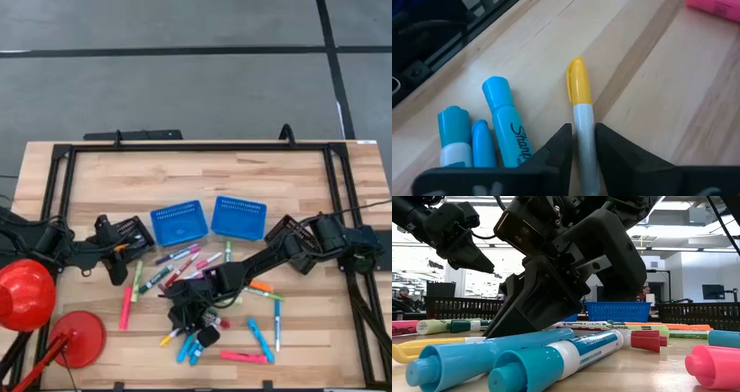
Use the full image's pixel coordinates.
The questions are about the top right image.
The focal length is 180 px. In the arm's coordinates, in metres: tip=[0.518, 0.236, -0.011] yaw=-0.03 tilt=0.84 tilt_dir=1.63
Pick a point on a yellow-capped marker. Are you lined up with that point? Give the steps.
Yellow-capped marker: pixel (579, 103)
Where the gripper would land, going straight down: (584, 129)
Offset right in the image ≈ -0.001 m
Offset up in the image ≈ 0.009 m
Image right, in the arm's axes = (cos(yaw), sin(yaw)) = (cos(-0.03), sin(-0.03)) = (1.000, -0.030)
Image up, in the arm's axes = (-sin(yaw), cos(yaw)) = (0.030, 1.000)
Move = offset right × image right + offset up × image up = -0.001 × (1.000, -0.030) + 0.009 × (0.030, 1.000) = (-0.001, 0.009) m
New position = tip + move = (0.518, 0.236) + (-0.001, 0.009) = (0.517, 0.245) m
Length of the move = √((-0.001)² + 0.009²) = 0.009 m
Lined up (within 0.02 m)? 0.009 < 0.02, so yes
